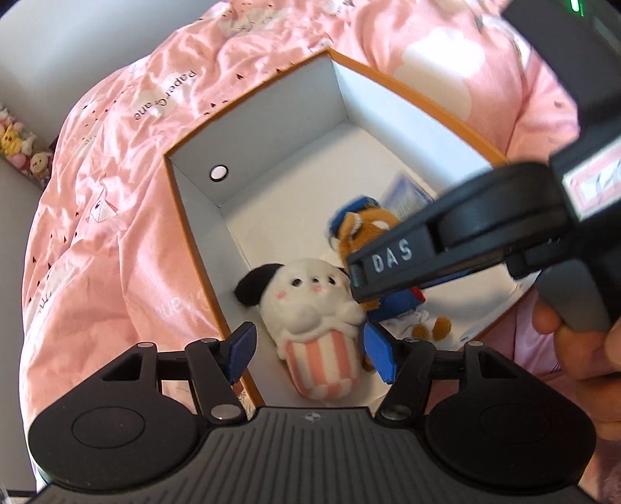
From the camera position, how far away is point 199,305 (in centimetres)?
29.1

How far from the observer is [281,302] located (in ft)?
0.681

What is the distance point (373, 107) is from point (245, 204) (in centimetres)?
18.7

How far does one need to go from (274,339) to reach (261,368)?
4.0 cm

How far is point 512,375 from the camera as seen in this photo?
0.067 meters

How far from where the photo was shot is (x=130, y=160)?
0.442 meters

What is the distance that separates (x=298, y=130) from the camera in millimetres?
326

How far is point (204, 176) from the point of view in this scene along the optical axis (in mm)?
308

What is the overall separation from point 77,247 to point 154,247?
7.53 inches

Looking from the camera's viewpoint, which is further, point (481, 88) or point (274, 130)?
point (274, 130)

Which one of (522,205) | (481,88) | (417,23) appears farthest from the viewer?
(417,23)

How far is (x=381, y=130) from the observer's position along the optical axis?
0.971 feet

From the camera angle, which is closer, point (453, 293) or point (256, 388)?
point (256, 388)

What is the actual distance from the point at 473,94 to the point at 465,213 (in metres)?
0.237

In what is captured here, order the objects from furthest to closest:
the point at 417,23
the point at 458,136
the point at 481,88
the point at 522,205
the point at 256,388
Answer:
the point at 417,23, the point at 481,88, the point at 458,136, the point at 256,388, the point at 522,205

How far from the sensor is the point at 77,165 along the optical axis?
1.735ft

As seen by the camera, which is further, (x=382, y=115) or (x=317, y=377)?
(x=382, y=115)

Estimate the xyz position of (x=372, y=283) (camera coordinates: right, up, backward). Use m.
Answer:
(0.023, -0.009, -0.105)

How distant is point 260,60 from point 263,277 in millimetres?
465

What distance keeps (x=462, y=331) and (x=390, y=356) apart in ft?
0.508

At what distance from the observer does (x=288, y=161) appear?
350 mm

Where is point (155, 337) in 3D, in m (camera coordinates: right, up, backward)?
(-0.183, -0.092, -0.296)

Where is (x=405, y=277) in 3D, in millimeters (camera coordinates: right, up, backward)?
(29, -6, -88)
